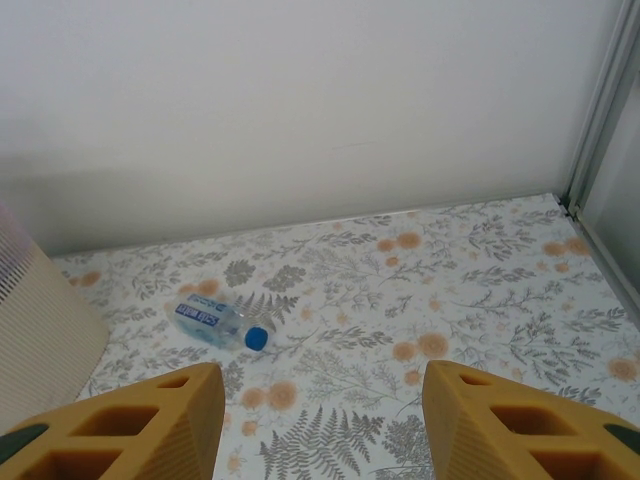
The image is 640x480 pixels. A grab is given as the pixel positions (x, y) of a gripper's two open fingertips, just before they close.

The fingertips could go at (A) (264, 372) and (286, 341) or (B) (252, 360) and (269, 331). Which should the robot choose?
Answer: B

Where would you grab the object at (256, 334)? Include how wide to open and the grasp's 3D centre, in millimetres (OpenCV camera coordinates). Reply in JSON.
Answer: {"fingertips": [[243, 355], [276, 335]], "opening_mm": 55, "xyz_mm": [-88, 156, 576]}

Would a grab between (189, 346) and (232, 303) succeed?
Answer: Yes

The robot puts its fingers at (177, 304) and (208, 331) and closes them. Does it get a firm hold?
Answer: No

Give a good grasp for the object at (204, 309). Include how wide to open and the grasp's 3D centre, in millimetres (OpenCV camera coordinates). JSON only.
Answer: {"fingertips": [[193, 344], [222, 301]], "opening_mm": 80, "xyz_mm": [-172, 127, 602]}

